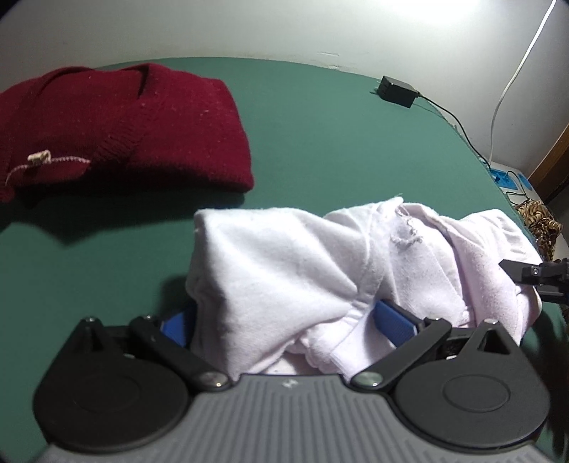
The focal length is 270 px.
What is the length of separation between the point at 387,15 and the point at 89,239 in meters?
0.617

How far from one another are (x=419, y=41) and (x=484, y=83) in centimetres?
28.2

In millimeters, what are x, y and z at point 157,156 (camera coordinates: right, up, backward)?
(-87, 49, -147)

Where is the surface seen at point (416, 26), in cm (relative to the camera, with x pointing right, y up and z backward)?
(26.9, 45.8, -40.5)

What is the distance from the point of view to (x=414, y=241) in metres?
0.133

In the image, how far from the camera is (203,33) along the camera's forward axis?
0.365m

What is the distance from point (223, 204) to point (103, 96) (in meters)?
0.134

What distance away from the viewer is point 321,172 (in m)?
0.247

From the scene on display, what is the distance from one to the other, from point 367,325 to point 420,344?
0.166ft

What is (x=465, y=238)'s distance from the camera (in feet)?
0.510

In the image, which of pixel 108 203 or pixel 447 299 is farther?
pixel 108 203

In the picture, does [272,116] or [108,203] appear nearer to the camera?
[108,203]

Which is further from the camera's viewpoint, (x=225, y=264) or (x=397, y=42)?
(x=397, y=42)

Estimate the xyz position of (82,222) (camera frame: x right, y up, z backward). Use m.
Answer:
(-0.161, 0.009, -0.153)

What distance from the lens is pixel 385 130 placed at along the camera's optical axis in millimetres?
342

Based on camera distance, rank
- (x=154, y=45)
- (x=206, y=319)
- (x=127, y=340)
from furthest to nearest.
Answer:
(x=154, y=45)
(x=206, y=319)
(x=127, y=340)

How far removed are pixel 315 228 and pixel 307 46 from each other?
0.484 m

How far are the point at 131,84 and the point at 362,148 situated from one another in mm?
250

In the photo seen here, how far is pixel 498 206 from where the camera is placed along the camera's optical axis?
1.012 feet

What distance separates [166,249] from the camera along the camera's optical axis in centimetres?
16.2

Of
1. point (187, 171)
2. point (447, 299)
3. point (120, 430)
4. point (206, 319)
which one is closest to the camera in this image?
point (120, 430)

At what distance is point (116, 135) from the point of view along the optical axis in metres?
0.131

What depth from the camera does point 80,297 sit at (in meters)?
0.124
